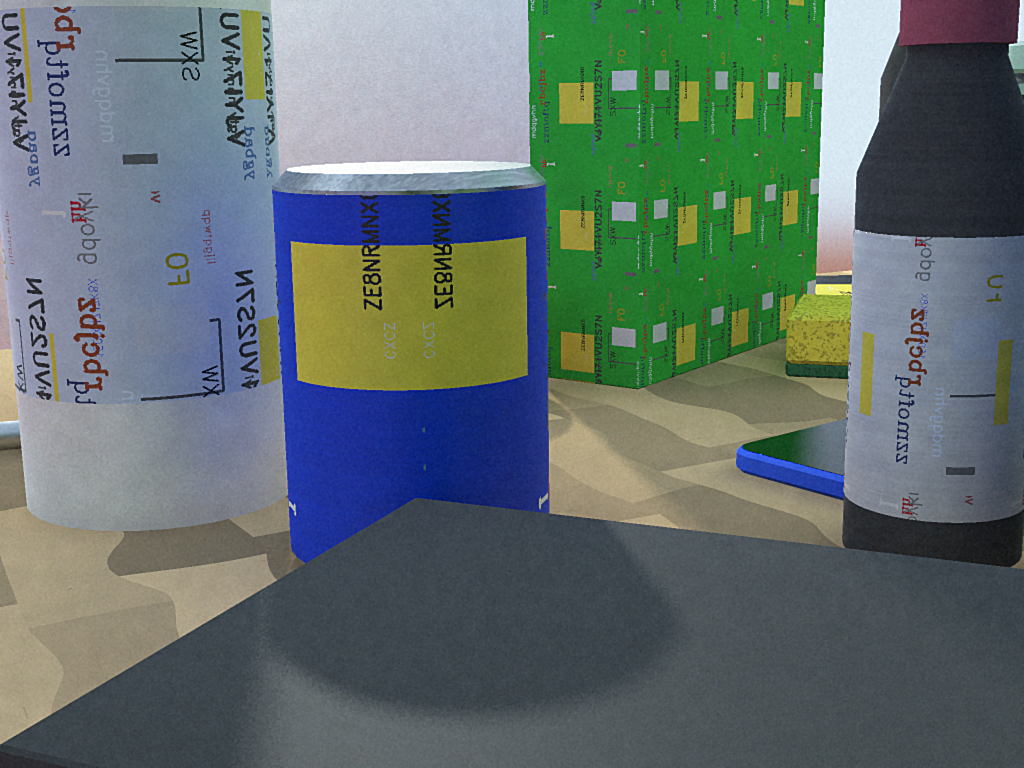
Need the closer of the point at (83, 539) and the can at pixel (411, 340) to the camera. The can at pixel (411, 340).
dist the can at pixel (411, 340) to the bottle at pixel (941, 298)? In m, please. 0.137 m.
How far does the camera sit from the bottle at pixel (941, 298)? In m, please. 0.343 m.
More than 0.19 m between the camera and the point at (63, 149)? Yes.
